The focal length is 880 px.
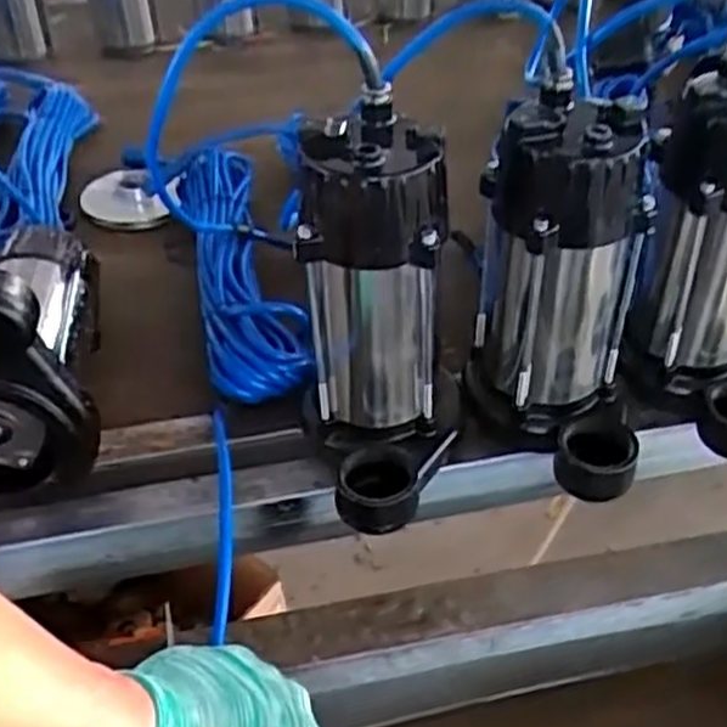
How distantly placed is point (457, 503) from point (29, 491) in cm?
31.1

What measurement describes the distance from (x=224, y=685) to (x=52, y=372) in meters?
0.24

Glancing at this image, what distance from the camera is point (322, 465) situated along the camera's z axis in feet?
2.11

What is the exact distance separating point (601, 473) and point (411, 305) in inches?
6.84

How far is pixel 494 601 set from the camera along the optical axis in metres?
0.57

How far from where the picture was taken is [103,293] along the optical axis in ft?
2.95

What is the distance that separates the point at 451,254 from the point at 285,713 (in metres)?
0.55

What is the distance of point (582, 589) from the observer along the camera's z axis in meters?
0.56

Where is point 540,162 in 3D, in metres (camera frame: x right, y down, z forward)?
(0.106, -0.120, 0.528)

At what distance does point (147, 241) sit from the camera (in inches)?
36.83

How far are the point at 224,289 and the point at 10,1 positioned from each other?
0.76m

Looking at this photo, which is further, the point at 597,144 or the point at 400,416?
the point at 400,416

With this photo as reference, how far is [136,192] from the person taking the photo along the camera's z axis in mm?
926

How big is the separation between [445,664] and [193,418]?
0.27 metres

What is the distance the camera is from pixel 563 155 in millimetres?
542

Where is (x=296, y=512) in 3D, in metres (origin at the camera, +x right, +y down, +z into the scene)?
(-0.049, 0.109, 0.643)

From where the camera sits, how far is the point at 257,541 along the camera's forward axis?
65.6cm

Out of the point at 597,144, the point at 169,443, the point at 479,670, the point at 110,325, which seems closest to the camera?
the point at 597,144

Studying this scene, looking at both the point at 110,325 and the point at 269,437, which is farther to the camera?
the point at 110,325

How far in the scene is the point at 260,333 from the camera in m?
0.71

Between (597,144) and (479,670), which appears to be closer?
(597,144)

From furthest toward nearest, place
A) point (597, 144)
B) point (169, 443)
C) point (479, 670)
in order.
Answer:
point (169, 443) → point (479, 670) → point (597, 144)

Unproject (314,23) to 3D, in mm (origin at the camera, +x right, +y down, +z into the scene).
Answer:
(-74, -520, 1383)
